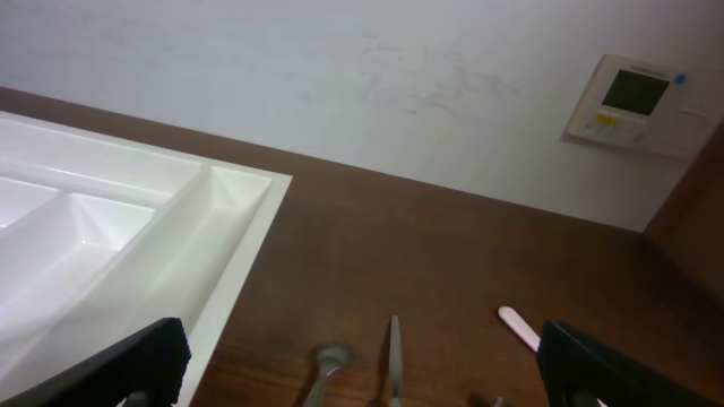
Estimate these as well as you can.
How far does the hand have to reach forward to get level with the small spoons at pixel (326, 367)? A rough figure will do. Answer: 13 cm.
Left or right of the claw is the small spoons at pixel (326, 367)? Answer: Left.
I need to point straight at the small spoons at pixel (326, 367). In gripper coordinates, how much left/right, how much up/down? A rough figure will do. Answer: 3 cm to the left, 16 cm down.
